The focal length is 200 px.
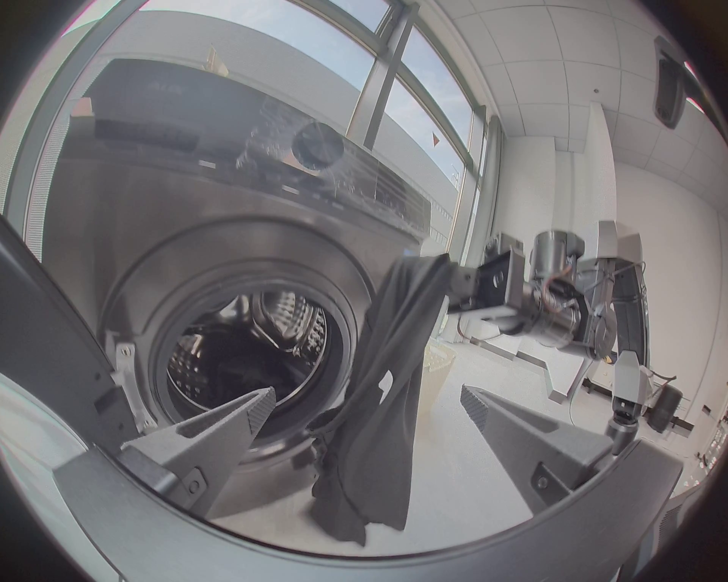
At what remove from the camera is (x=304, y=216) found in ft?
0.753

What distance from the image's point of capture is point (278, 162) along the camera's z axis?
182 millimetres

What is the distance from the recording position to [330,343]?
0.373 metres

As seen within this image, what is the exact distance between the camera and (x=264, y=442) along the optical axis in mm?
279

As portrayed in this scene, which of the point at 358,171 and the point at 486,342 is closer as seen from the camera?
the point at 358,171

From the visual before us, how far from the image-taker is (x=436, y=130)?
1.328 metres

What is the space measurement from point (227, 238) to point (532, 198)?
2922 mm

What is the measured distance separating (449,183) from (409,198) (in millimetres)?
1747

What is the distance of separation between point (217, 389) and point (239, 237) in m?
0.427

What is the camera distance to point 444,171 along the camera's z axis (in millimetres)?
1565

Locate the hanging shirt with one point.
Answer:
(386, 357)

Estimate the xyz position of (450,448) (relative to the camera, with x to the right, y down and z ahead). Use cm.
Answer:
(37.3, 69.0, 66.4)

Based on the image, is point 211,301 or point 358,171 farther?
point 358,171

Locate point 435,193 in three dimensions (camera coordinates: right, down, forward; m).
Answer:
(0.625, -0.838, 1.567)

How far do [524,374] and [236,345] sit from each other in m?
2.473

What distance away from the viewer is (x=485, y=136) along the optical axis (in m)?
1.833

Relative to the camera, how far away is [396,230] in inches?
13.63

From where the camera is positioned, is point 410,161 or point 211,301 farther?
point 410,161
